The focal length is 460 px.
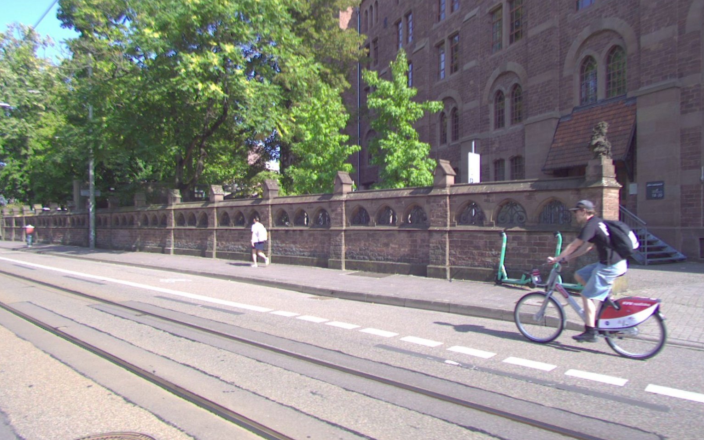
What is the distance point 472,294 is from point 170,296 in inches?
246

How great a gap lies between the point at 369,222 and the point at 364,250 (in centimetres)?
80

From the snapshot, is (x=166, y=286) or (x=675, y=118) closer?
(x=166, y=286)

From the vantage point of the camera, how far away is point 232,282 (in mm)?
12642

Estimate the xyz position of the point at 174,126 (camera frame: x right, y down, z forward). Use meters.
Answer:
(-8.29, -4.23, 21.49)

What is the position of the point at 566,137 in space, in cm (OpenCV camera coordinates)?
(890, -331, 1901)

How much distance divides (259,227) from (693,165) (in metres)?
14.3

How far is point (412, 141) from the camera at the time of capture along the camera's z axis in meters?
14.2

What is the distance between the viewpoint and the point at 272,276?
12.5 meters

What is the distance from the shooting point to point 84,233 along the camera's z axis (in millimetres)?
27832

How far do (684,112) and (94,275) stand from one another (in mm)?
19739

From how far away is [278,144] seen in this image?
28909 mm

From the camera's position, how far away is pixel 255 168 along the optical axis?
27.9 m

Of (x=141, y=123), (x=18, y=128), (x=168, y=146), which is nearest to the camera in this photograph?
(x=168, y=146)

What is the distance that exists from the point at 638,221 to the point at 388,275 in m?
7.49

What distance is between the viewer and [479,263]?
10.7m

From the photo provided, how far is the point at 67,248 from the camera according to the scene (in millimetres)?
28569

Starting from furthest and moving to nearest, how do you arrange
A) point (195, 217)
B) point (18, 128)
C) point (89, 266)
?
point (18, 128), point (195, 217), point (89, 266)

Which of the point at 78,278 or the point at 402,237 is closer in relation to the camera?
the point at 402,237

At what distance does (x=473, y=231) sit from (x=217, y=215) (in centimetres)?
1105

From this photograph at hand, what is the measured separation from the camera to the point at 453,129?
89.5ft

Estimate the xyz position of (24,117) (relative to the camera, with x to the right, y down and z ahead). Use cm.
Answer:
(-3317, -1015, 4674)

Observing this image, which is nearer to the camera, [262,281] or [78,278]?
[262,281]
